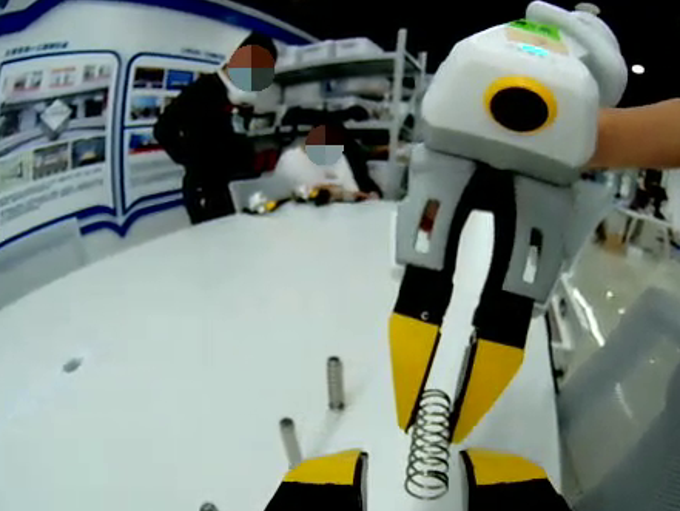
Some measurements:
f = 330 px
Depth reading at the surface at <508, 272>? Approx. 123 mm.
Assess if the surface at <175, 93> is at a larger distance from the camera than the surface at <218, 382>. True or false? True.
Say the depth of the surface at <293, 186>. Approx. 1726 mm.
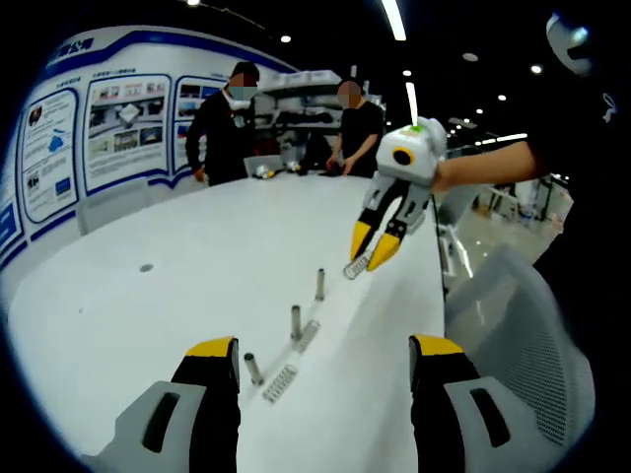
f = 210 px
Depth reading at the surface at <410, 139>? Approx. 200 mm.
Assess if the surface at <381, 315> is at a larger distance from the camera than the surface at <361, 122>. True or false? False.
Say the depth of the surface at <378, 99>. Approx. 2755 mm.
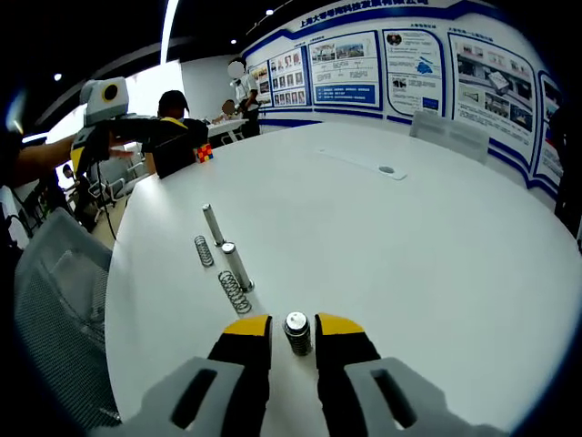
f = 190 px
Depth reading at the surface at <409, 273>? Approx. 177 mm.
Assess if the surface at <316, 202> is at a larger distance from the camera than the surface at <405, 217>. True or false? True.
Say the depth of the surface at <290, 105>. Approx. 2984 mm.
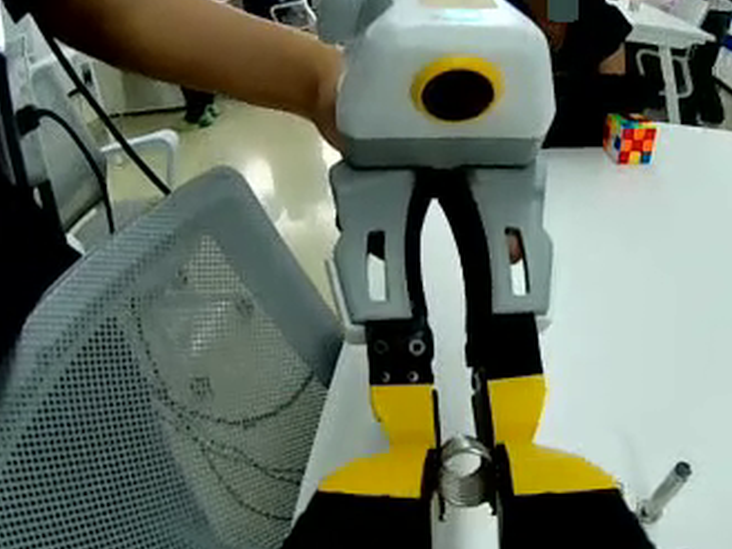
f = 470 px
Depth reading at the surface at <194, 110>? Approx. 3125 mm.
Assess if the surface at <254, 32> is at a larger distance from the camera than the surface at <374, 167>. True or false? True.
Say the depth of the surface at <730, 394>. Approx. 271 mm.
